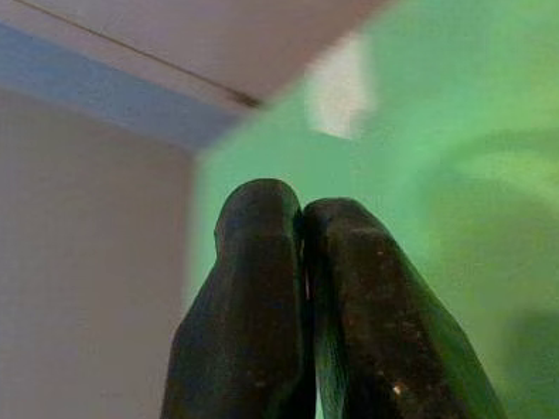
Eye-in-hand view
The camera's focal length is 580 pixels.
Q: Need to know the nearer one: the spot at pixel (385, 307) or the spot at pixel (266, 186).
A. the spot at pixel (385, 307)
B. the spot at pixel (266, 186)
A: A. the spot at pixel (385, 307)
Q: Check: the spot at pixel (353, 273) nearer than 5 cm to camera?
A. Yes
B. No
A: B. No
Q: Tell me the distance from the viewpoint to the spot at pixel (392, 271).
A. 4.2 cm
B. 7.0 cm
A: B. 7.0 cm
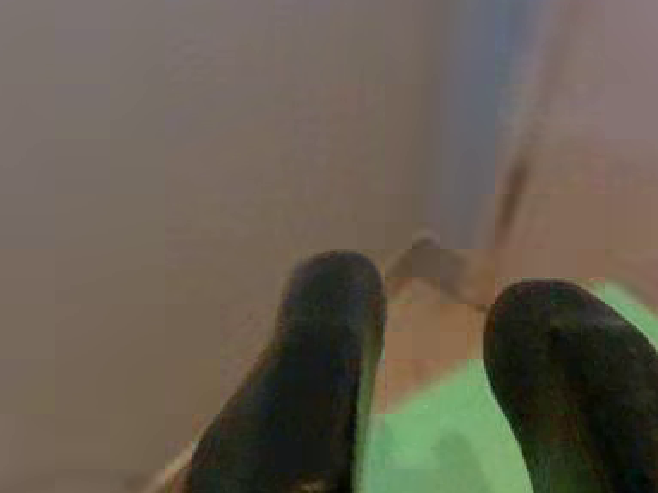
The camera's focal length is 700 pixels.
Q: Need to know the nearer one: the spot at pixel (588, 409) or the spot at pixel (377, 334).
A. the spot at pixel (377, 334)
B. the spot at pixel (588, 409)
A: B. the spot at pixel (588, 409)
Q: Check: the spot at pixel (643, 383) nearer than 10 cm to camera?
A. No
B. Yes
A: B. Yes
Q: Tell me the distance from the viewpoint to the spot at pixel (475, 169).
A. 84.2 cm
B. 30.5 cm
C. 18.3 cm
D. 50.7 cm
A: A. 84.2 cm
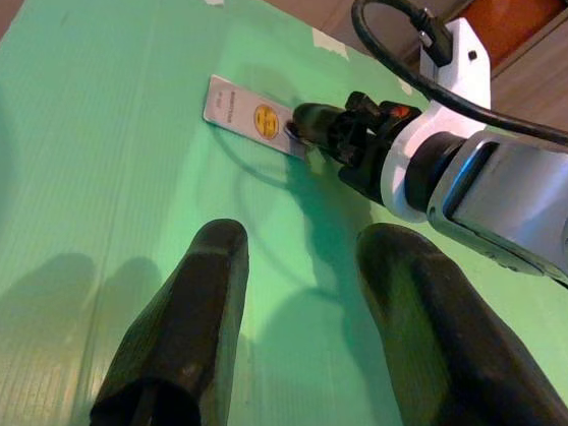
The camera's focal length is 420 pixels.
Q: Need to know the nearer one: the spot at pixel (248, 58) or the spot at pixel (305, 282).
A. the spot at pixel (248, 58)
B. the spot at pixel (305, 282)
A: B. the spot at pixel (305, 282)
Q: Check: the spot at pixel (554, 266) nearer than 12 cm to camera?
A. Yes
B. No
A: B. No
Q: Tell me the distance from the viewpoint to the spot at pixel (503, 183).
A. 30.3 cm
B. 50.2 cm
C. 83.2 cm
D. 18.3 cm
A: D. 18.3 cm
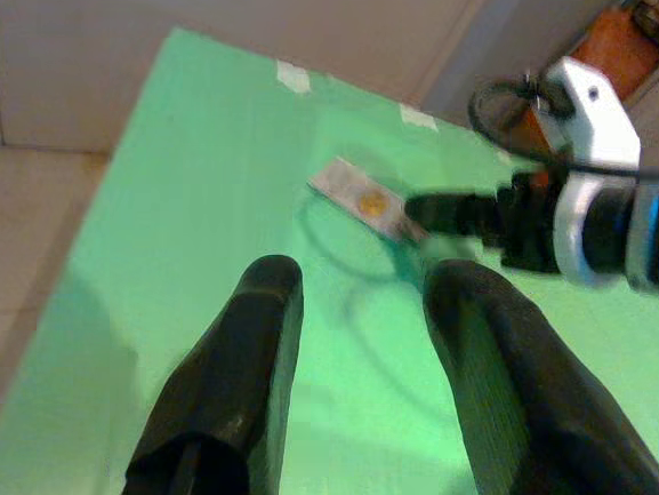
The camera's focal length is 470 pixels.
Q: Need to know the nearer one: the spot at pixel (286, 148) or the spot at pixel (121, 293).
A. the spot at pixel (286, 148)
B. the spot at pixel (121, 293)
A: B. the spot at pixel (121, 293)
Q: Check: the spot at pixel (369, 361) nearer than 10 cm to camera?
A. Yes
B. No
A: B. No
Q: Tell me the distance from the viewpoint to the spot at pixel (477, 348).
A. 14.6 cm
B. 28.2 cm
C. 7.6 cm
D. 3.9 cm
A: C. 7.6 cm
